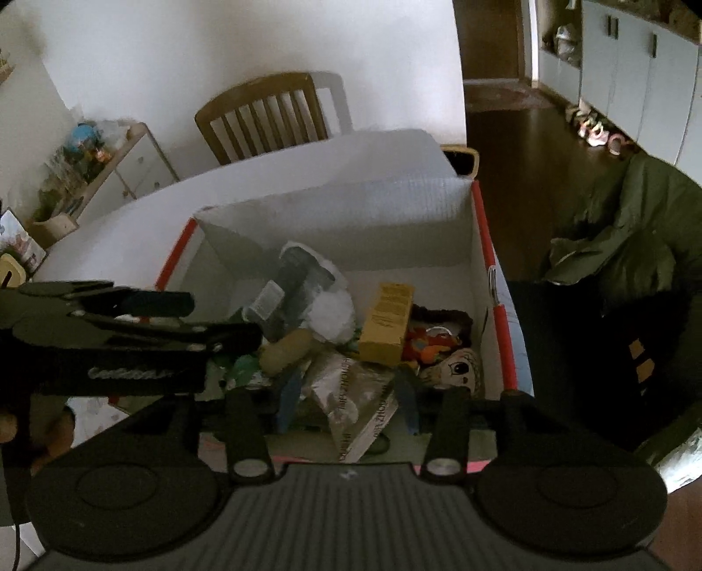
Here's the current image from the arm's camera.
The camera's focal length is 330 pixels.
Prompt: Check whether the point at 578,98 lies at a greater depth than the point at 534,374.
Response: yes

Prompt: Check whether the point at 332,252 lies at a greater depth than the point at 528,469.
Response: yes

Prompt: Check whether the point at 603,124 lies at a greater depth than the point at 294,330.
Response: yes

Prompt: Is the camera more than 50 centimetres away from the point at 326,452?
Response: no

